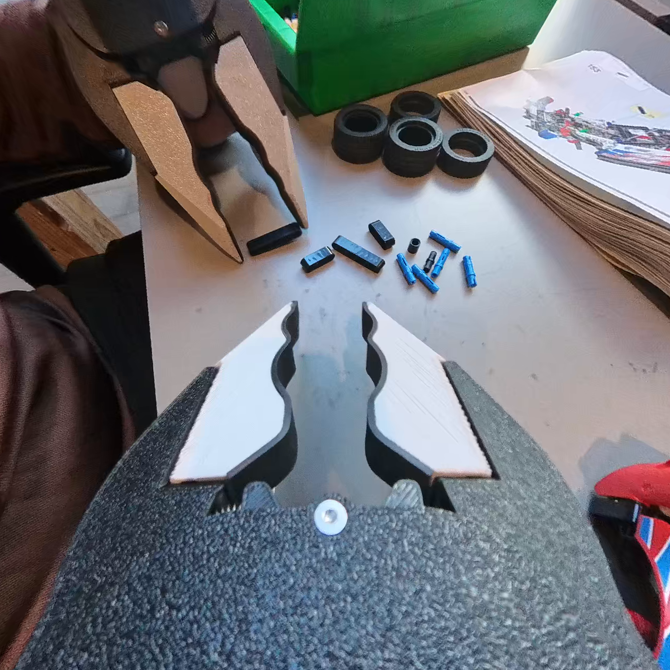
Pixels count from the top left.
Input: How far is pixel (559, 413) from where the picture was taken? Use cm.
Output: 15.9 centimetres
Input: From this vantage point, how far off is pixel (182, 273)? Use cm.
Output: 19.4 centimetres
Input: Please determine how far apart pixel (597, 113) and pixel (439, 429) are. Use cm.
Output: 34.9 centimetres
Input: what's the gap in depth from pixel (137, 149) to pixel (597, 113)
Use cm.
Output: 9.7 centimetres
